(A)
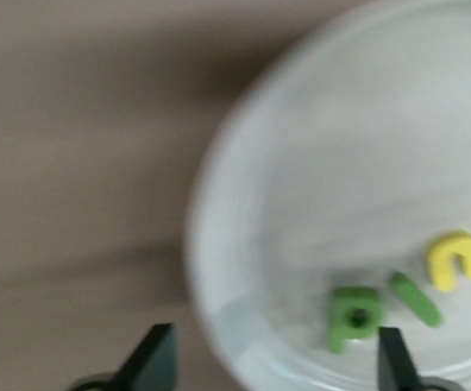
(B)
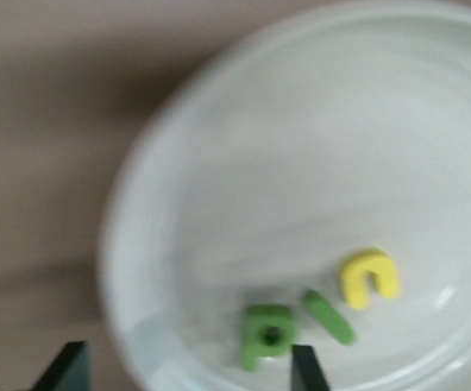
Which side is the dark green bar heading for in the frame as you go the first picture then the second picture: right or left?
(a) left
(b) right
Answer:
(a)
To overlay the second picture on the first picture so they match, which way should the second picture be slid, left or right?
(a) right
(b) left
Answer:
(a)
